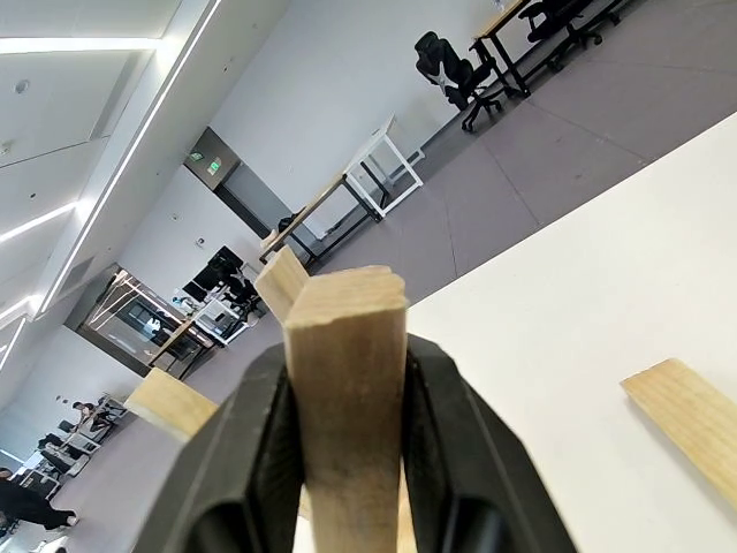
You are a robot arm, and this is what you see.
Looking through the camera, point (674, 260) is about 0.30m away.
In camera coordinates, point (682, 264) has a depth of 0.29m.
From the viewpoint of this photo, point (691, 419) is 0.21m away.
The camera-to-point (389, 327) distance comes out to 0.07m.
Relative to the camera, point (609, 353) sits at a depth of 0.29m.
